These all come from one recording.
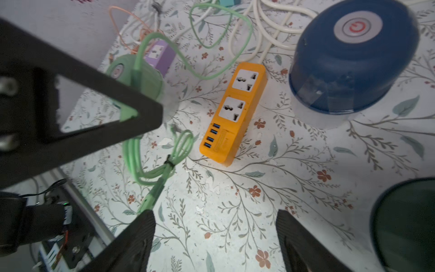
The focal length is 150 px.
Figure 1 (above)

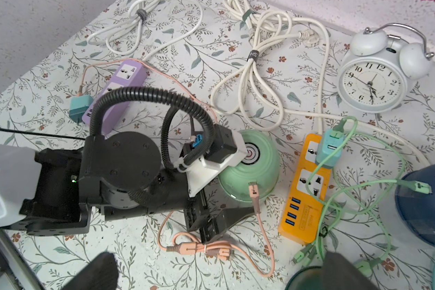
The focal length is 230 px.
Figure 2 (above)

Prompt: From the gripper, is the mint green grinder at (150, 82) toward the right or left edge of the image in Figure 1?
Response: left

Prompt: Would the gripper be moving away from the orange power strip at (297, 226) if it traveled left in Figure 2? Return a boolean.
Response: true

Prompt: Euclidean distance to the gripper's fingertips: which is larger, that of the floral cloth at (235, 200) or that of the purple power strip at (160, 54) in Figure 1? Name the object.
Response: the purple power strip

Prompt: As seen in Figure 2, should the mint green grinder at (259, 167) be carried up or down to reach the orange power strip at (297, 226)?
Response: down

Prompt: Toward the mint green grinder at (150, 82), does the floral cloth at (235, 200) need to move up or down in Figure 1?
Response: up

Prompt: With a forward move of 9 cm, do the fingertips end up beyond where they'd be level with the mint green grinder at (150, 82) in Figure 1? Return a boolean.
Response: false

